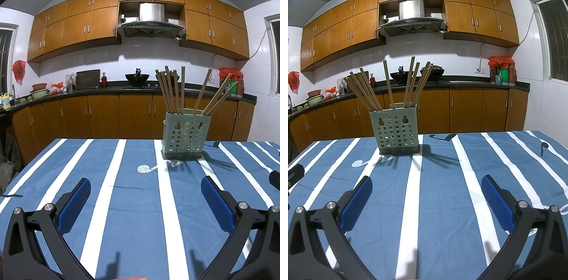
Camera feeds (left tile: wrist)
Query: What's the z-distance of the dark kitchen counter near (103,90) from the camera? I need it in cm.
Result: 142.5 cm
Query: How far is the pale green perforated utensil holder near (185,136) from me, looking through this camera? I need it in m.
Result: 0.362 m
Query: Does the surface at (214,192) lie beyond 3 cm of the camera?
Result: yes
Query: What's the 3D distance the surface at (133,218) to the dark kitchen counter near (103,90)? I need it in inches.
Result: 57.7 in
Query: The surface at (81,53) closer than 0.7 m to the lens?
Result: no
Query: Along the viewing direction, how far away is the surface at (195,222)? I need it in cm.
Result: 19.4 cm
